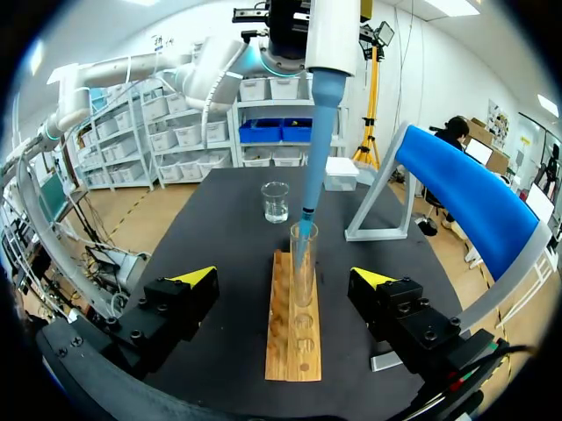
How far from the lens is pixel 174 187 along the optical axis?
2.174 m

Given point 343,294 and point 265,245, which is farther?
point 265,245

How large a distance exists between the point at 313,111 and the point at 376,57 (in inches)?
42.93

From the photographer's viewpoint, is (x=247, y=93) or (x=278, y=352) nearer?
(x=278, y=352)

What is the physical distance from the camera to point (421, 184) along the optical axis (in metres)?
1.814

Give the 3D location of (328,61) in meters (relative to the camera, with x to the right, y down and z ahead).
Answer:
(0.020, -0.065, 0.065)

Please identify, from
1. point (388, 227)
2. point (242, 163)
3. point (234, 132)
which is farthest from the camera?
point (242, 163)

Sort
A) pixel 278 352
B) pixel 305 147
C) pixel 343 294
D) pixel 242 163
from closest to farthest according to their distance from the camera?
pixel 278 352 < pixel 343 294 < pixel 242 163 < pixel 305 147

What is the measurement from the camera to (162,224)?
5.206 ft

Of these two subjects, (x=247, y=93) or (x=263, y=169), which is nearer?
(x=263, y=169)

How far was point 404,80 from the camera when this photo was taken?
65.24 inches

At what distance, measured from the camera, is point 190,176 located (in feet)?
6.674

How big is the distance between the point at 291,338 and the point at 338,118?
2354 mm

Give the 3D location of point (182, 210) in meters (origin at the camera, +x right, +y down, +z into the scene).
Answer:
(-0.311, 0.019, 0.501)

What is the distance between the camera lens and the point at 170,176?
2.038 metres

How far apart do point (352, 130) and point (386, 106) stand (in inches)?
23.92

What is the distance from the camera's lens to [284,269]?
32.6 centimetres

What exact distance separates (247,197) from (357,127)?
2.118 meters

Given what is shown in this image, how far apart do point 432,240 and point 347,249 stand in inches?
63.28

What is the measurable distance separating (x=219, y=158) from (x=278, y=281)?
1.999 m

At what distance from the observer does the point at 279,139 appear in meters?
1.760

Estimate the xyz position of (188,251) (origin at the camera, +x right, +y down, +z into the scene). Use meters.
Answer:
(-0.221, 0.107, 0.375)

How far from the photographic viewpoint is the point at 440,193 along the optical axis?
0.543 ft
